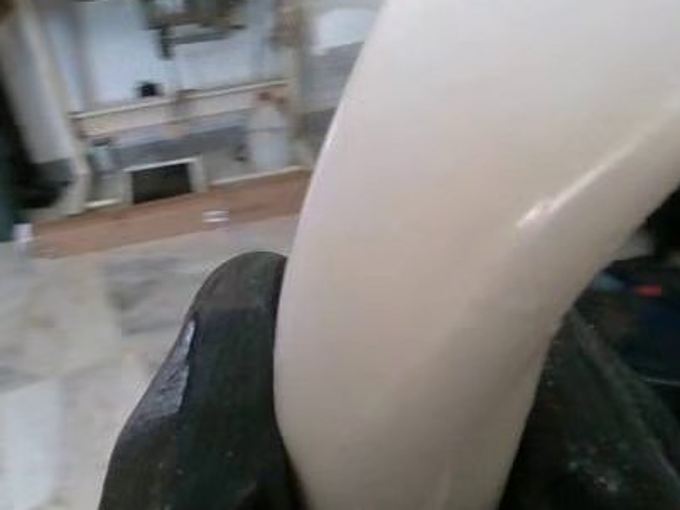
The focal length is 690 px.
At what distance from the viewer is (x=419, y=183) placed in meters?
0.068

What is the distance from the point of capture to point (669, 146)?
5.9cm

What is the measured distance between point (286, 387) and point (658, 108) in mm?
39

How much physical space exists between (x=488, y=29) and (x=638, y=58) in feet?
0.042

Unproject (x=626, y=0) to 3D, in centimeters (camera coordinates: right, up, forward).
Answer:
(2.3, 2.1, 5.9)

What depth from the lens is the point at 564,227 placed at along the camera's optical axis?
6.3 cm

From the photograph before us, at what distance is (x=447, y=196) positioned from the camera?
66mm

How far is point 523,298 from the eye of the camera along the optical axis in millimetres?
66

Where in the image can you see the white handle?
(503,147)

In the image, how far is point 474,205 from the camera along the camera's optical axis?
65mm

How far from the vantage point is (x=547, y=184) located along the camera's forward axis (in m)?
0.062

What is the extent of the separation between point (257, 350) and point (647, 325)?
94.3 cm

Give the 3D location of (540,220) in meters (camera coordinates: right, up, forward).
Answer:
(0.018, 0.003, 0.063)

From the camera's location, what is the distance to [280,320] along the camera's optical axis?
0.198 ft

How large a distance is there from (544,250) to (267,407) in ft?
0.095
